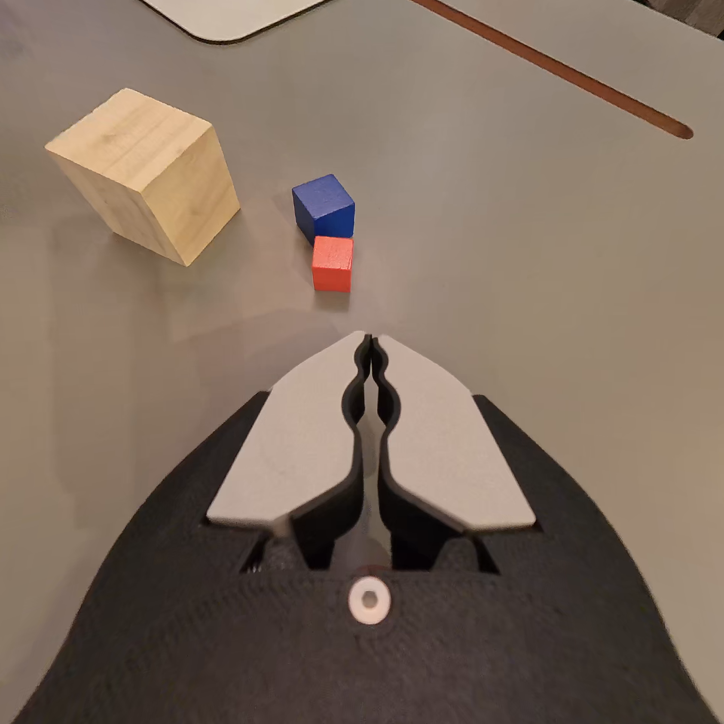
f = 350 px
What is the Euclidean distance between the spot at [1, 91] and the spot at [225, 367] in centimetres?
About 26.2cm
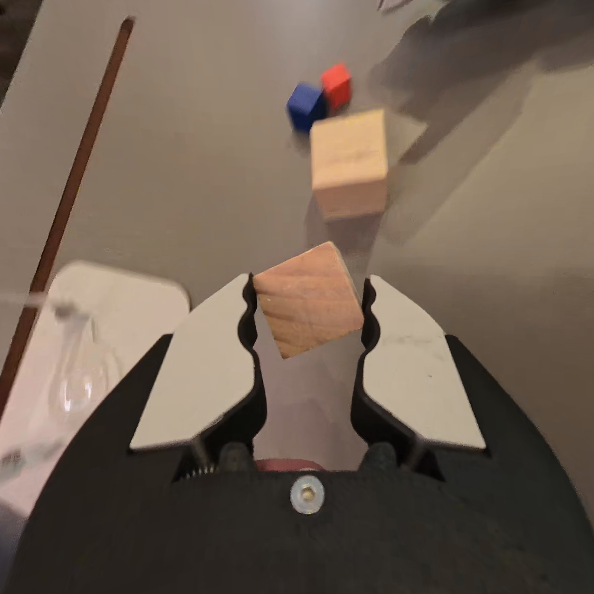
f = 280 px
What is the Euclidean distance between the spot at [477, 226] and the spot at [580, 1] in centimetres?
About 21.1cm
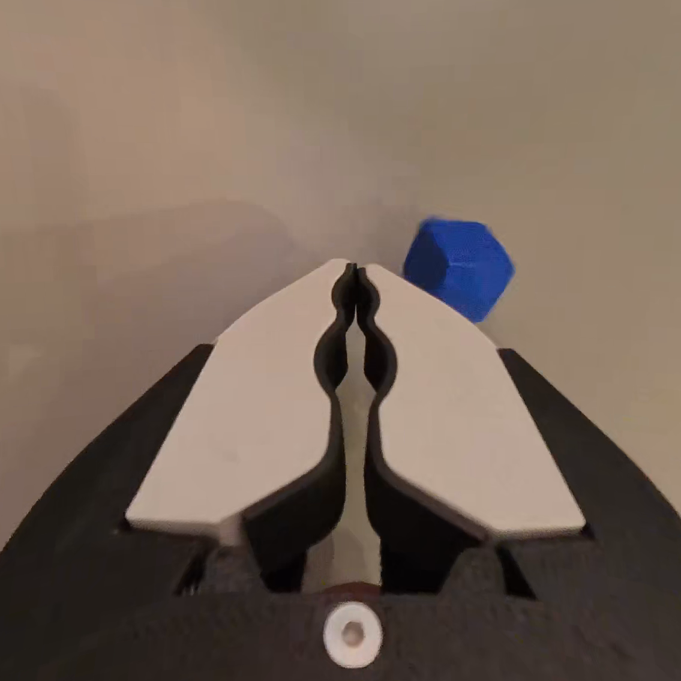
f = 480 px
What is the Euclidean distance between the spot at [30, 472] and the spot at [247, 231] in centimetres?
About 10.0cm
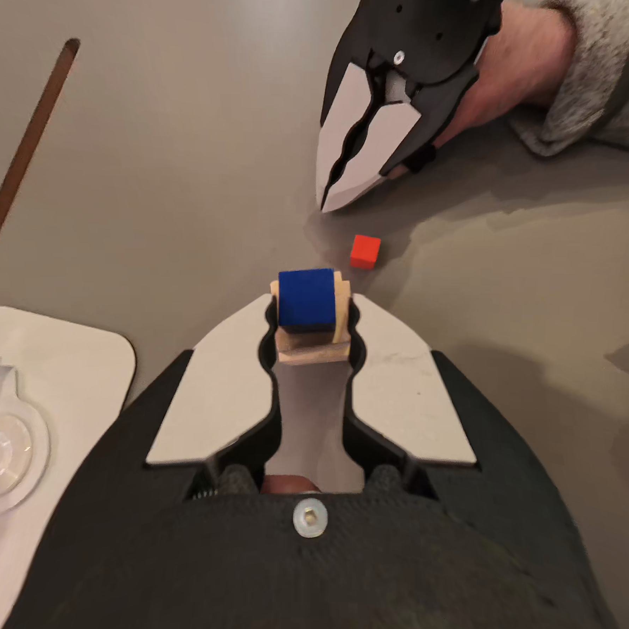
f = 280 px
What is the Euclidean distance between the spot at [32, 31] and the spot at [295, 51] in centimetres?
About 31.7cm
